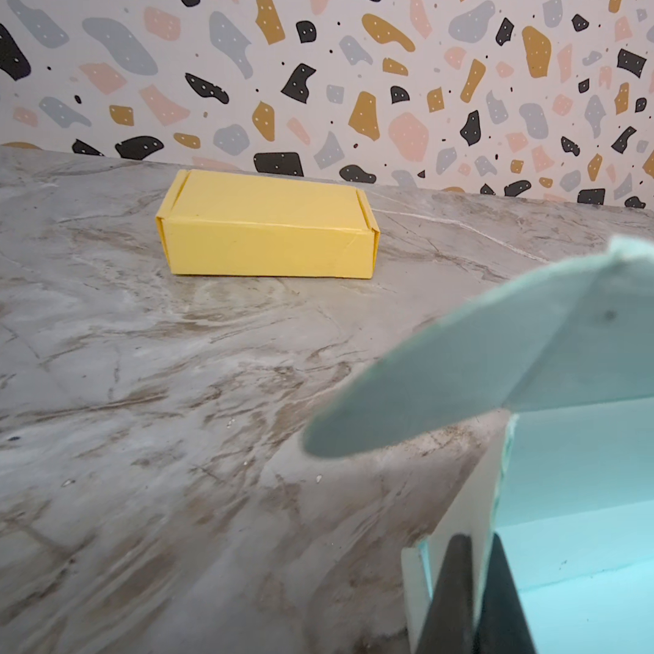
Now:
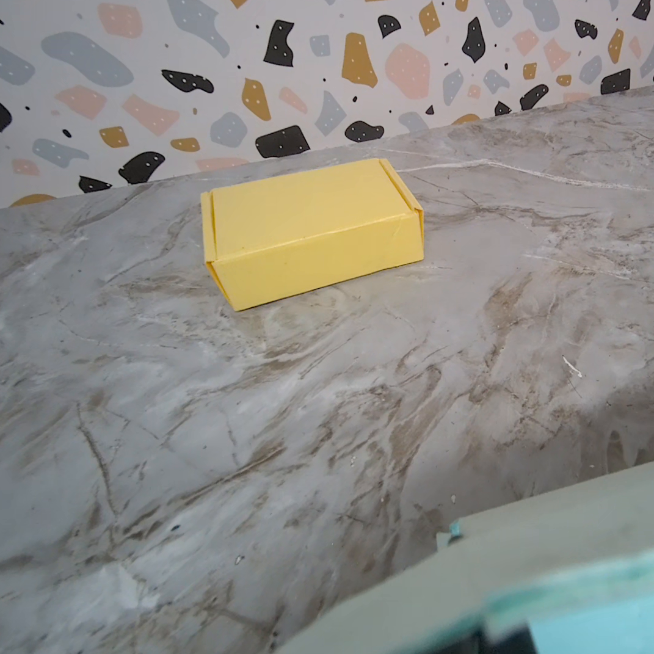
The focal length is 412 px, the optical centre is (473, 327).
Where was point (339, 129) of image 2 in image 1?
[335, 167]
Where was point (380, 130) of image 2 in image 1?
[372, 178]
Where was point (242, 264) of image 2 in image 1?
[191, 229]
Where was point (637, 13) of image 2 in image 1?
[615, 146]
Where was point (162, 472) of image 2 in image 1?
[26, 388]
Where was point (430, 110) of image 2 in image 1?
[422, 173]
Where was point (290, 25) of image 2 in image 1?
[312, 71]
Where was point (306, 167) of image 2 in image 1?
[289, 179]
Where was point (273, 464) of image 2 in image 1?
[148, 407]
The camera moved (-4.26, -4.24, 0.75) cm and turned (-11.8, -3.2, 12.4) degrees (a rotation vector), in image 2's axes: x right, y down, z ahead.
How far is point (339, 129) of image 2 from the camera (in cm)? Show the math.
In image 1: (335, 167)
Lens distortion: small, but non-square pixels can throw off triangulation
Depth by eye ≈ 51.9 cm
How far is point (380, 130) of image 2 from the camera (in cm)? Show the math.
In image 1: (372, 178)
Lens distortion: small, but non-square pixels can throw off triangulation
Depth by eye ≈ 54.0 cm
